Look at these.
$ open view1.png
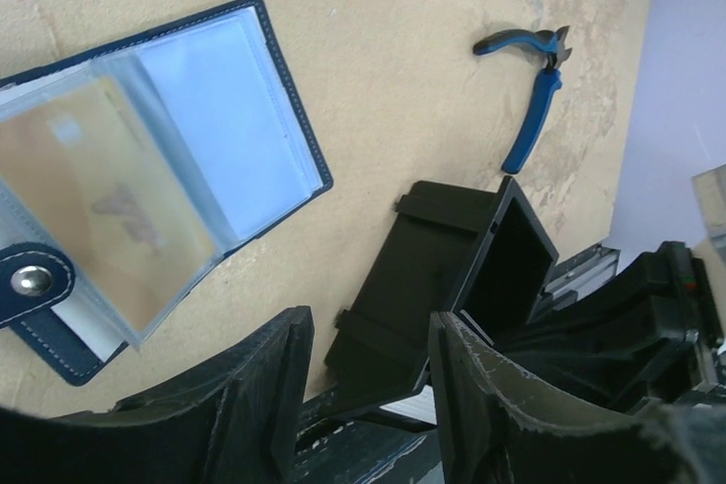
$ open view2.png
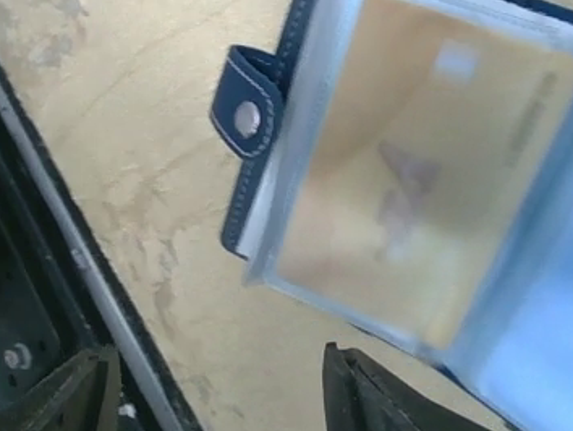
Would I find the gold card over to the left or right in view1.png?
left
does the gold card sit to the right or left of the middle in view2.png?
right
